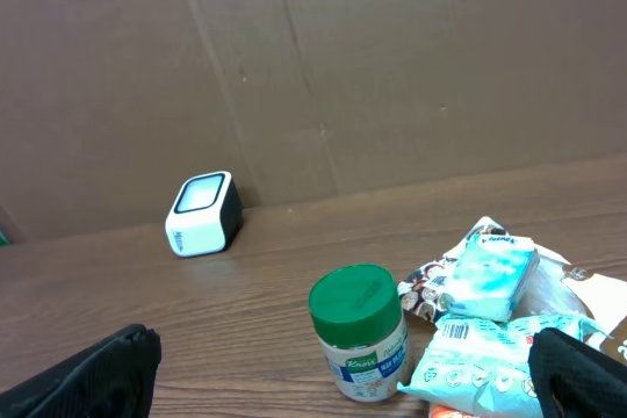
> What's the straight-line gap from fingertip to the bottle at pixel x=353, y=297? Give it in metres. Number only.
0.173
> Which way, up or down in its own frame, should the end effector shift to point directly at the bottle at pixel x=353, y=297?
down
